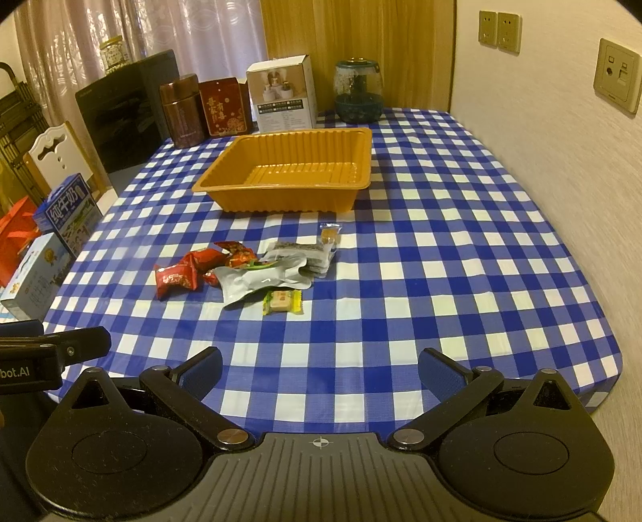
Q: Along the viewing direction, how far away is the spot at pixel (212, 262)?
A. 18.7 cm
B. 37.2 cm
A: B
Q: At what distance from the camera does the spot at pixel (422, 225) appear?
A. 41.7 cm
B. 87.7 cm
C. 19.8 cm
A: A
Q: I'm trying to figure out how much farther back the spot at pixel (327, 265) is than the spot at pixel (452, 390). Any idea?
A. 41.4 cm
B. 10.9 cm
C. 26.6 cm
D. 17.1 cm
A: C
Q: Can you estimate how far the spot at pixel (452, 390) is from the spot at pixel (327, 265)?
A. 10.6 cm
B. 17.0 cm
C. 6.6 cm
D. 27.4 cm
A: D
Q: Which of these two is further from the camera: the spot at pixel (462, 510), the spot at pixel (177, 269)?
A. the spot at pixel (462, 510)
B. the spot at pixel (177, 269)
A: B
